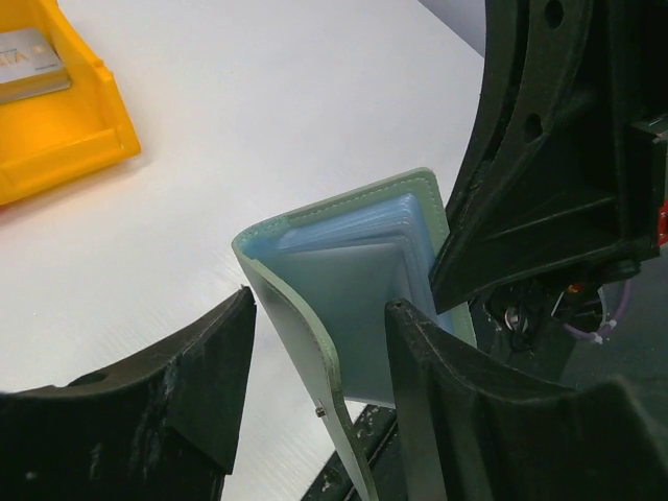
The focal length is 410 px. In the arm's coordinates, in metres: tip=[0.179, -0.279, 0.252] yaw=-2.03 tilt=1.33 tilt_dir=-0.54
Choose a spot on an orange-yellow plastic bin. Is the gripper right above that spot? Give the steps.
Orange-yellow plastic bin: pixel (36, 136)
Going straight down, the gripper lands at: (311, 316)
Gap right in the picture ~ -0.213 m
Gap up in the picture ~ 0.214 m
Picture right, in the arm's axes = (cos(yaw), sin(yaw)) = (cos(-2.03), sin(-2.03)) = (-0.443, -0.896)
Picture up, in the arm's axes = (-sin(yaw), cos(yaw)) = (0.896, -0.443)
Move = gap right * picture right + gap up * picture up = -0.213 * (-0.443, -0.896) + 0.214 * (0.896, -0.443) = (0.286, 0.096) m
Goal = tip + move = (0.179, -0.279) + (0.286, 0.096) = (0.465, -0.183) m
Length of the move = sqrt(0.286**2 + 0.096**2) = 0.302 m
Lined up (within 0.02 m)? 0.302 >= 0.02, so no
